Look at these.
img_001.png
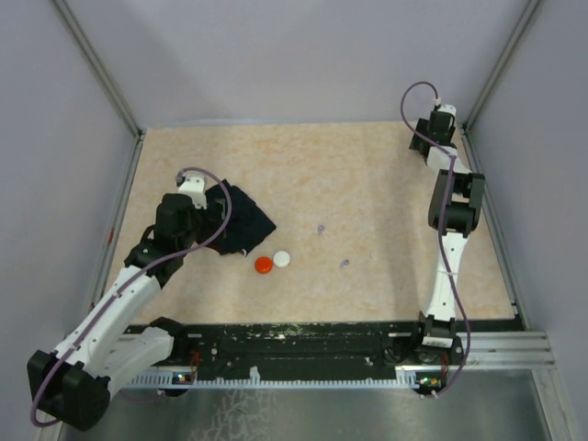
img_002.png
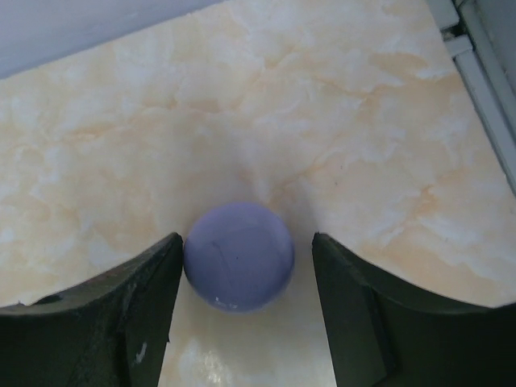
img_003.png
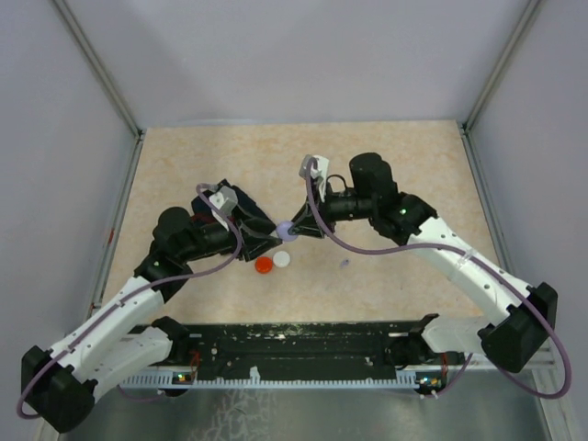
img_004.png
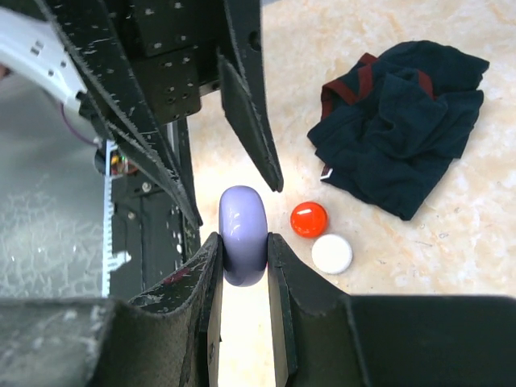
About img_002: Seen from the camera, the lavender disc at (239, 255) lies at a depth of 13.0 centimetres.
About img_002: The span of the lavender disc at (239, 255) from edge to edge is 4.7 centimetres.
